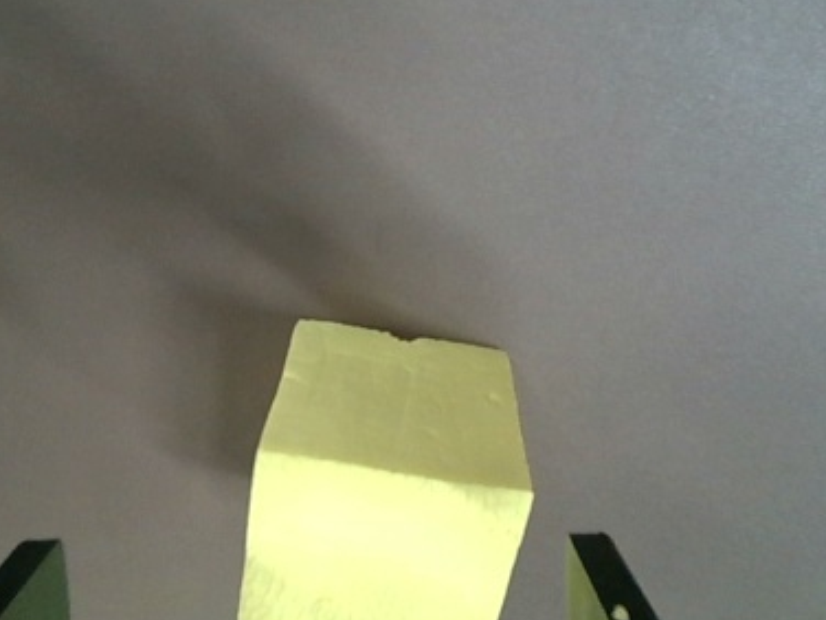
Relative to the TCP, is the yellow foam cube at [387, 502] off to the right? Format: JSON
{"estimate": true}
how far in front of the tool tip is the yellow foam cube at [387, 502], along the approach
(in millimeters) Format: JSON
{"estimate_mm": 19}
